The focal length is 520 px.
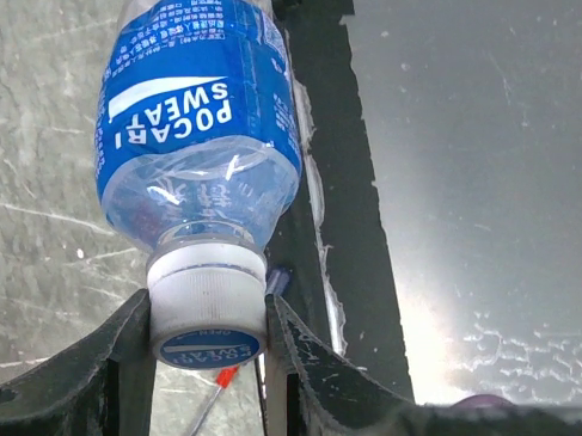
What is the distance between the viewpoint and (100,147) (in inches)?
5.74

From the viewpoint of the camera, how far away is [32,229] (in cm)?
42.2

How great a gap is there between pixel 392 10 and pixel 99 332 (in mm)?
428

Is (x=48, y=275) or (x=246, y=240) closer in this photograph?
(x=246, y=240)

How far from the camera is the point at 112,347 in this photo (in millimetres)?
95

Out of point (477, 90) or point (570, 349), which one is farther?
point (477, 90)

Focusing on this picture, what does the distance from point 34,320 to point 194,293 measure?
1.176 ft

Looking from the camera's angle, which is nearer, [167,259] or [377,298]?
[167,259]

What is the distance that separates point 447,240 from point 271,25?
301 millimetres

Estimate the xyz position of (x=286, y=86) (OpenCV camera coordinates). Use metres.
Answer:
(-0.002, -0.039, 0.157)

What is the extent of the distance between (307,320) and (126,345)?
32.6 cm

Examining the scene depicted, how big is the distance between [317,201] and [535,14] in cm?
24.4

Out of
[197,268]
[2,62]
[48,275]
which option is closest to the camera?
[197,268]

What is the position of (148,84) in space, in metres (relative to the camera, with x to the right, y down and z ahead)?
(-0.041, -0.038, 0.145)

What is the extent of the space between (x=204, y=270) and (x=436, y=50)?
1.296 feet

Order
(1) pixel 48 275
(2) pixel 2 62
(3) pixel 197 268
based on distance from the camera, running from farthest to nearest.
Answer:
(2) pixel 2 62 > (1) pixel 48 275 > (3) pixel 197 268

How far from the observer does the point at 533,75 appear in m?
0.455

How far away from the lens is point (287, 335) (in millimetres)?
108

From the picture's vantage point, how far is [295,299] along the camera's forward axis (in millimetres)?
418

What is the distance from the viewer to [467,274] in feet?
1.402

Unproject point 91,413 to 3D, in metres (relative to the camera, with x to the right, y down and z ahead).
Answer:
(-0.030, 0.030, 0.074)

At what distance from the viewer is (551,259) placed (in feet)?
1.416

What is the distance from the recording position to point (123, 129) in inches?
5.53
